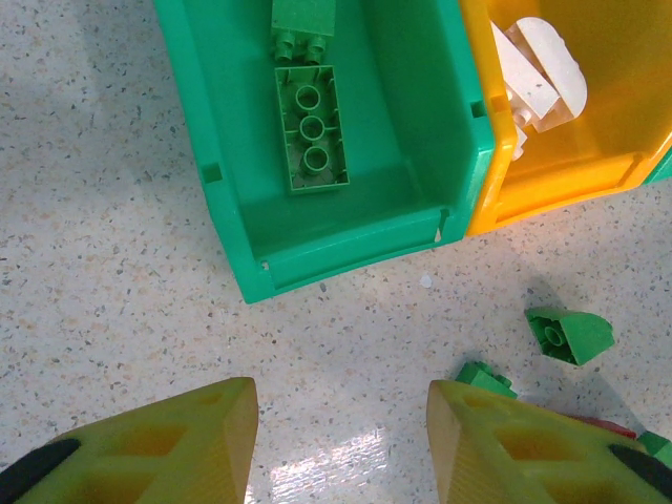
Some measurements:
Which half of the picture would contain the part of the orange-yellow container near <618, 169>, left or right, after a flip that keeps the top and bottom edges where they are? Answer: Left.
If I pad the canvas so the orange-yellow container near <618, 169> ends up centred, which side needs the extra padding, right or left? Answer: Right.
